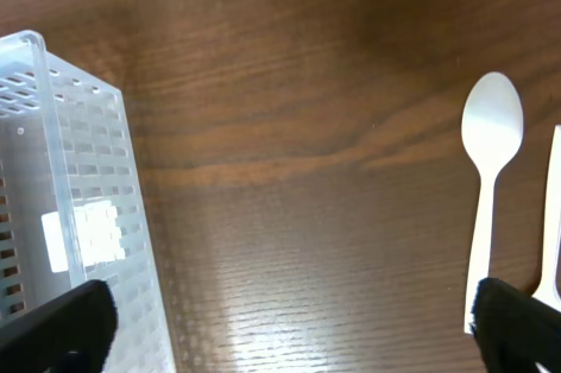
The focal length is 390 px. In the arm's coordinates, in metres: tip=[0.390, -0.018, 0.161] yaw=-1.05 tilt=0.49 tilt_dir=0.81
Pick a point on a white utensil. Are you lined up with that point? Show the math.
White utensil: pixel (555, 206)
Where the gripper would land: (325, 231)
Offset right in the image ≈ 0.145 m
Offset up in the image ≈ 0.019 m
Image right, in the arm's axes = (cos(yaw), sin(yaw)) = (cos(-1.05), sin(-1.05)) = (0.498, -0.867)
Image up, in the arm's axes = (-sin(yaw), cos(yaw)) = (0.867, 0.498)
Move = offset right × image right + offset up × image up = 0.145 × (0.498, -0.867) + 0.019 × (0.867, 0.498) = (0.089, -0.116) m
Target = tip + move = (0.390, -0.018) + (0.089, -0.116) = (0.479, -0.134) m
Length of the move = √(0.089² + (-0.116)²) = 0.146 m
Lined up (within 0.02 m)? 0.146 ≥ 0.02, so no
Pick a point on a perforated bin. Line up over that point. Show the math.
Perforated bin: pixel (30, 225)
Where the gripper would land: (325, 231)
Offset right in the image ≈ -0.226 m
Offset up in the image ≈ -0.002 m
Image right, in the arm's axes = (cos(yaw), sin(yaw)) = (cos(-1.05), sin(-1.05)) = (0.498, -0.867)
Image up, in the arm's axes = (-sin(yaw), cos(yaw)) = (0.867, 0.498)
Move = offset right × image right + offset up × image up = -0.226 × (0.498, -0.867) + (-0.002) × (0.867, 0.498) = (-0.114, 0.195) m
Target = tip + move = (0.390, -0.018) + (-0.114, 0.195) = (0.276, 0.177) m
Length of the move = √((-0.114)² + 0.195²) = 0.226 m
Lined up before the move (within 0.02 m)? 0.226 ≥ 0.02, so no
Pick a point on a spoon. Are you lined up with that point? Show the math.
Spoon: pixel (492, 118)
Where the gripper would land: (325, 231)
Offset right in the image ≈ 0.107 m
Offset up in the image ≈ 0.076 m
Image right, in the arm's axes = (cos(yaw), sin(yaw)) = (cos(-1.05), sin(-1.05)) = (0.498, -0.867)
Image up, in the arm's axes = (-sin(yaw), cos(yaw)) = (0.867, 0.498)
Move = offset right × image right + offset up × image up = 0.107 × (0.498, -0.867) + 0.076 × (0.867, 0.498) = (0.119, -0.055) m
Target = tip + move = (0.390, -0.018) + (0.119, -0.055) = (0.509, -0.073) m
Length of the move = √(0.119² + (-0.055)²) = 0.131 m
Lined up (within 0.02 m)? 0.131 ≥ 0.02, so no
